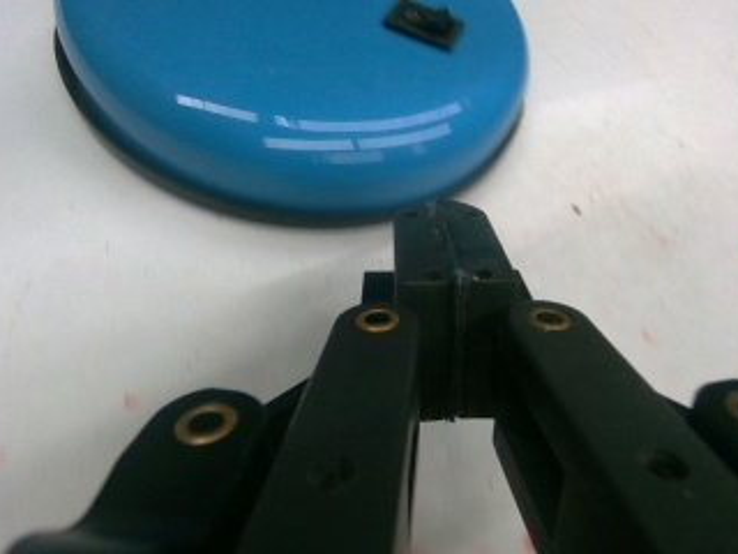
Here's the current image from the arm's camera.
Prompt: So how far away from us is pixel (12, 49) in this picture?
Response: 14.9 cm from the camera.

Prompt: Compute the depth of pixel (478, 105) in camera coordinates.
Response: Depth: 13.9 cm.

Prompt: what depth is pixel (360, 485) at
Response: Around 4.9 cm.

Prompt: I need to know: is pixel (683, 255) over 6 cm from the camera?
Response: yes

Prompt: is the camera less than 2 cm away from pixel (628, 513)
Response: no

